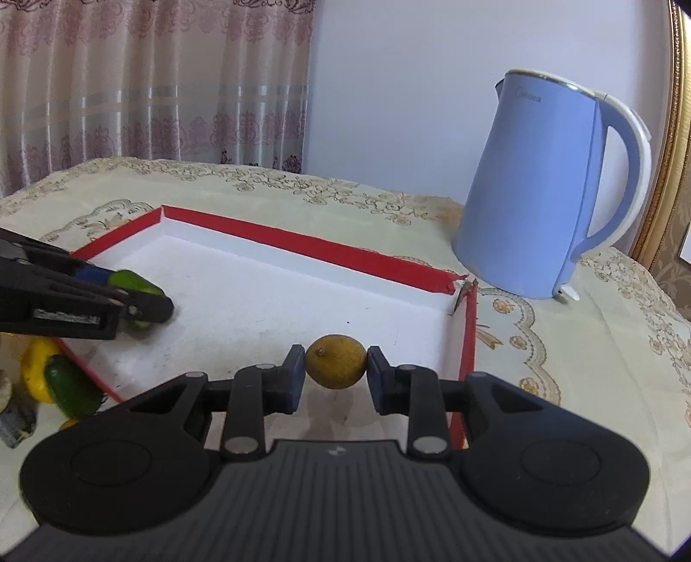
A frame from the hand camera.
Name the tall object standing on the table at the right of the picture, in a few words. A blue electric kettle
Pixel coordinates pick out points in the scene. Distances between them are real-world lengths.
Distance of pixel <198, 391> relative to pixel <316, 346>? 6.5 cm.
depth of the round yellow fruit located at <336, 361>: 12.8 cm.
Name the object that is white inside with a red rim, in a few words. A shallow tray or box
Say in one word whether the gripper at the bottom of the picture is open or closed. Closed
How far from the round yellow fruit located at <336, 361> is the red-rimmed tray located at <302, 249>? 15.9 cm.
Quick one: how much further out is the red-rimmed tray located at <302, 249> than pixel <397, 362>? 7.0 cm.
